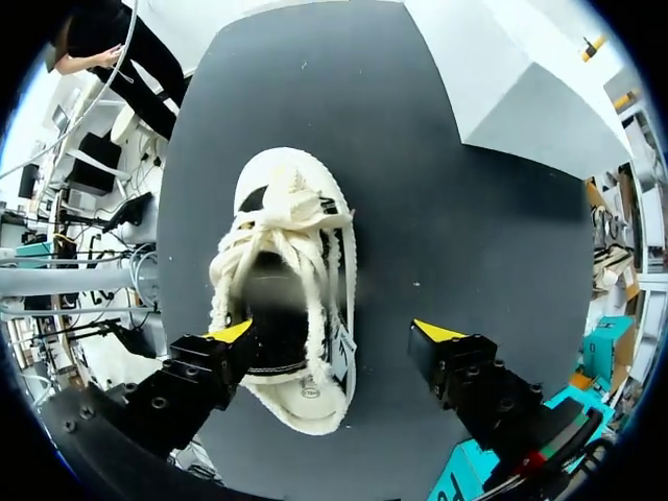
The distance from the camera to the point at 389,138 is 20.2 cm.
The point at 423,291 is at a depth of 19.5 cm.
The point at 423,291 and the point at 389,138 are 15.7 cm apart.
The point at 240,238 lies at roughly 12.7 cm from the camera.
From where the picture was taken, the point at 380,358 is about 19.6 cm away.
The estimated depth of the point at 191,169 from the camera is 22.0 cm.
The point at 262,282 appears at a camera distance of 12.9 cm.
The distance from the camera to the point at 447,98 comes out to 19.8 cm.
